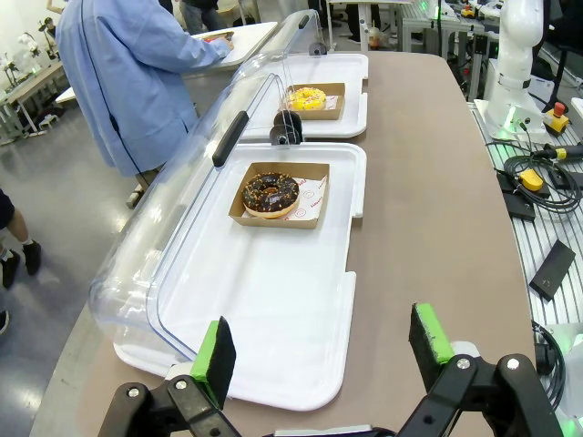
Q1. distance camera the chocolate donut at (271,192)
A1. Approx. 52.8 cm

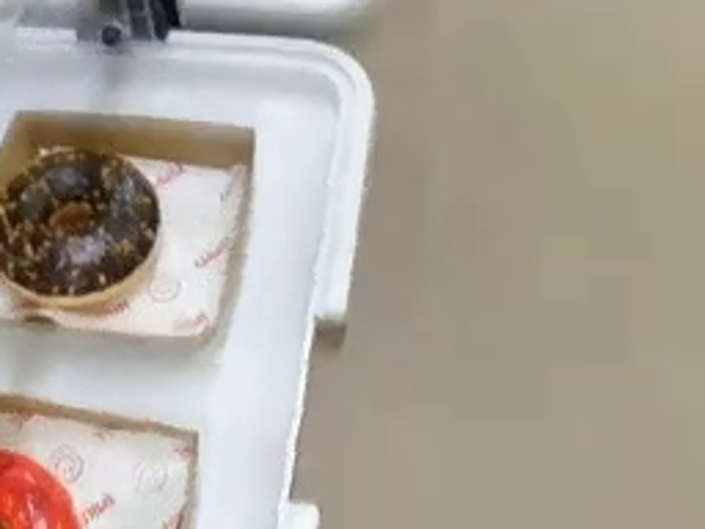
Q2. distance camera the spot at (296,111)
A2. Approx. 57.3 cm

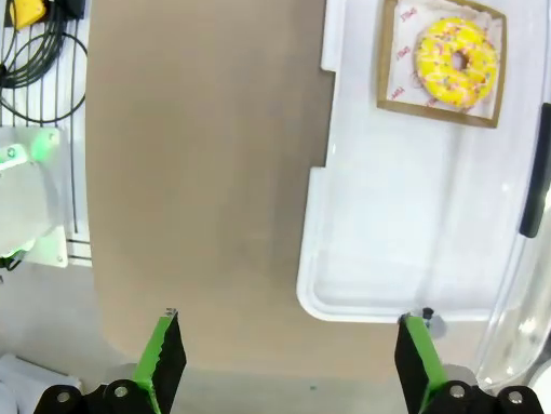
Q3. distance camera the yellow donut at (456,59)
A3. Approx. 35.1 cm

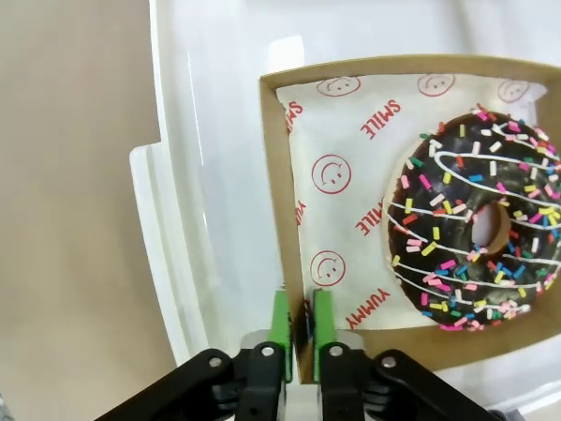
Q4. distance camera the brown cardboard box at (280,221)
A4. Approx. 13.7 cm

